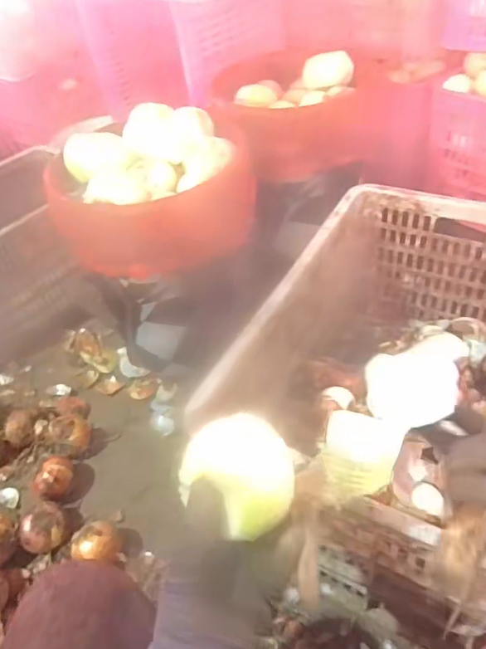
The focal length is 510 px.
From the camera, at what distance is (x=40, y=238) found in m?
1.162

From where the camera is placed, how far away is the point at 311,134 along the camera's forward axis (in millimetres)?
907

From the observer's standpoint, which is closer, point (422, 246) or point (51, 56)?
point (422, 246)

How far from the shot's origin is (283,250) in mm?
969

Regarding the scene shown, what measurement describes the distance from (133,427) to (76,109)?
1096 mm

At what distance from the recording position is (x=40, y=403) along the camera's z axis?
107.1 centimetres

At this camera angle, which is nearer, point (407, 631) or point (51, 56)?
point (407, 631)

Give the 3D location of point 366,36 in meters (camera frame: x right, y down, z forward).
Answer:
(0.265, -0.621, 1.090)

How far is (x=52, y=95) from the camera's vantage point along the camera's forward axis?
153.0 cm

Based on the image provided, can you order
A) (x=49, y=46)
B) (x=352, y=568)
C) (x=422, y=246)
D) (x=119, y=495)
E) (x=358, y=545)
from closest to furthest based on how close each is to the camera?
(x=358, y=545), (x=352, y=568), (x=422, y=246), (x=119, y=495), (x=49, y=46)

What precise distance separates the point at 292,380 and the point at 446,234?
33.6 centimetres

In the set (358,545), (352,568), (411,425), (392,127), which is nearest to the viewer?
(411,425)

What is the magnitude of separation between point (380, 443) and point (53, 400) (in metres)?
0.868

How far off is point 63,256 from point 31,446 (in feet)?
1.451

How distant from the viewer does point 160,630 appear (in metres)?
0.324

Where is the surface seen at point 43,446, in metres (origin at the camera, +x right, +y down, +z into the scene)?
(-0.393, 0.241, 0.995)

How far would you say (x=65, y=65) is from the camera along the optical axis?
149.1 cm

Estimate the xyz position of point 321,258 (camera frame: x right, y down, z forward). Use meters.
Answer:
(0.113, -0.095, 0.730)

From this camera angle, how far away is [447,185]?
1154 mm

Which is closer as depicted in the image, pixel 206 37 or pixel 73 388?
pixel 206 37

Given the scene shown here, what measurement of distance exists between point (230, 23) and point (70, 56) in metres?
0.703

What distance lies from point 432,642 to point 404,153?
1010 millimetres

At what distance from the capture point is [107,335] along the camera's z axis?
121.0 centimetres
